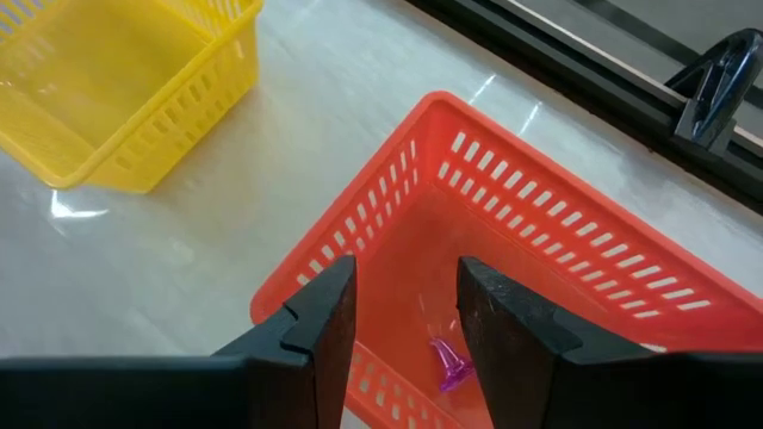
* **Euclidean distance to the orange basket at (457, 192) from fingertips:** 9.4 cm
